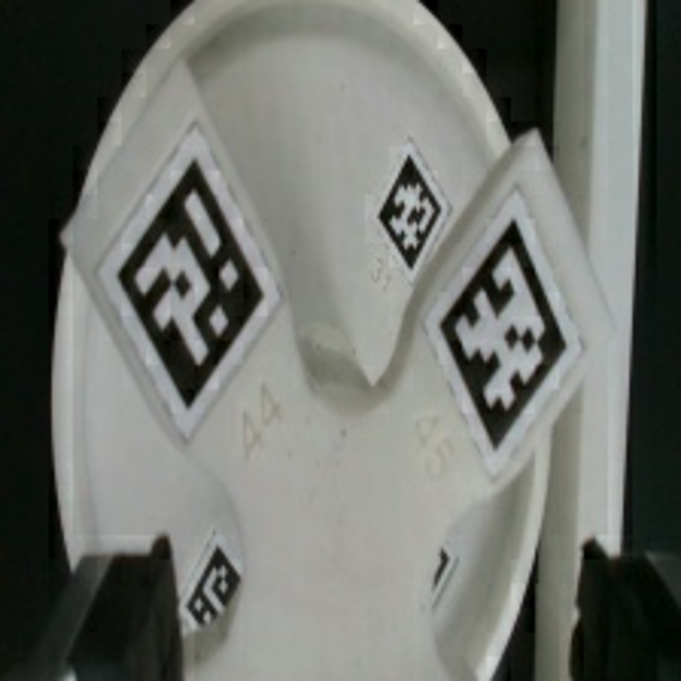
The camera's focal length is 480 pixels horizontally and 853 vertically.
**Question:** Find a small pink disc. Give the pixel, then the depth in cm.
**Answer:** The camera can't see the small pink disc from here.

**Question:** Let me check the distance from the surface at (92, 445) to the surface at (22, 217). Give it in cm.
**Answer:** About 5.9 cm.

